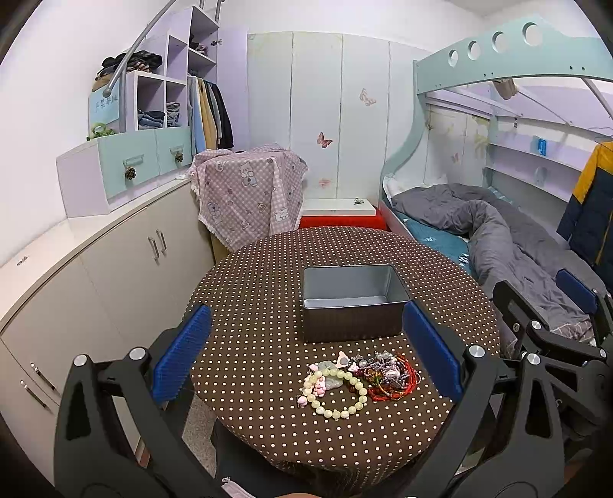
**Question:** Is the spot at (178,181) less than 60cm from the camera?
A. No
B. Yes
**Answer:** A

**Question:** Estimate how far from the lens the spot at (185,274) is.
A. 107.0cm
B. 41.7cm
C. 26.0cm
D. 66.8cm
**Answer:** A

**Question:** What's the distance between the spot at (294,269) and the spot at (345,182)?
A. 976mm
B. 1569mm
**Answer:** B

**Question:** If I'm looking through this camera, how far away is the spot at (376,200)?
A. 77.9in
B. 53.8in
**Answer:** A

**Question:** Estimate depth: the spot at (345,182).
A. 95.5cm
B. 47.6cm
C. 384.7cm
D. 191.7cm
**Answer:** D

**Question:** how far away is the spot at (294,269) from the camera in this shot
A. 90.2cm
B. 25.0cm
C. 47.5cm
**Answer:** C

